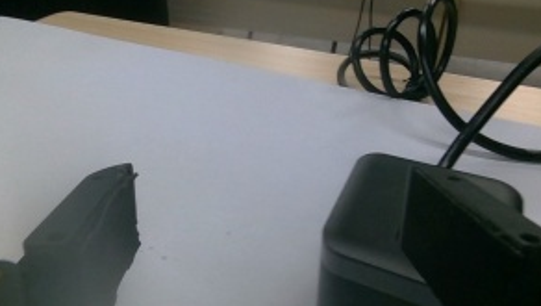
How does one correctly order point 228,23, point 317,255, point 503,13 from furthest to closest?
point 228,23
point 503,13
point 317,255

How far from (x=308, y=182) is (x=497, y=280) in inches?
6.97

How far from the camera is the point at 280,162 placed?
0.870ft

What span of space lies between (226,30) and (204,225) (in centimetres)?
154.8

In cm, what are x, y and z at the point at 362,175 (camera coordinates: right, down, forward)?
(3.6, 0.9, 16.5)

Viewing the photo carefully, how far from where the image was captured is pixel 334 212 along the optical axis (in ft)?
0.492

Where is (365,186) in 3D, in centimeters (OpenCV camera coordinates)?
(3.6, 1.3, 15.9)

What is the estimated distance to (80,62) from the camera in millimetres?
405

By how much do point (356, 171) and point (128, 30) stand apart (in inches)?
18.03

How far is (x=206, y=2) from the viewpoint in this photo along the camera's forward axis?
5.360 feet

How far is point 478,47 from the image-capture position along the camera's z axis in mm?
1320

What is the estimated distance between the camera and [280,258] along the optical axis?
0.202m

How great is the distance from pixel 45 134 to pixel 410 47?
0.312 metres

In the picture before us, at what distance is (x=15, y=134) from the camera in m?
0.300

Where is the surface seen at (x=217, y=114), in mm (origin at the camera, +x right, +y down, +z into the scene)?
(-42, -30, 315)

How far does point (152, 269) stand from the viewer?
19.6 centimetres

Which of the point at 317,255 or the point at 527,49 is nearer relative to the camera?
the point at 317,255

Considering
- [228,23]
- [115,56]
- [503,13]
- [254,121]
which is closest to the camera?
[254,121]

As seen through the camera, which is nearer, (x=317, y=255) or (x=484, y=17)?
(x=317, y=255)

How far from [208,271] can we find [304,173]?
0.091 m

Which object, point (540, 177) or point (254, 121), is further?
point (254, 121)

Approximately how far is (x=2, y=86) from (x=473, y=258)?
16.73 inches

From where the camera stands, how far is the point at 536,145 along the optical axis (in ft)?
0.912
